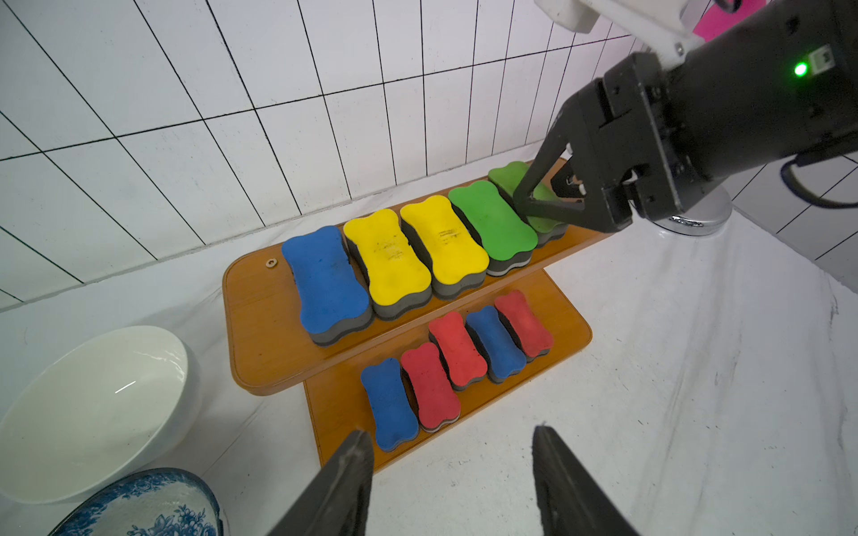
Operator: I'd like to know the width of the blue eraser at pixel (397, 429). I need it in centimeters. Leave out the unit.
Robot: 3.2
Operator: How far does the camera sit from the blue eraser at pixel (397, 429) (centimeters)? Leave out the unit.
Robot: 25.1
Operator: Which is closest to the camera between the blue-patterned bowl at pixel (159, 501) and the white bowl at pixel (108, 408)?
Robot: blue-patterned bowl
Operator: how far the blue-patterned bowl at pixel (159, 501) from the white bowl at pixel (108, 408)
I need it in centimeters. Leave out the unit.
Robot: 10.4
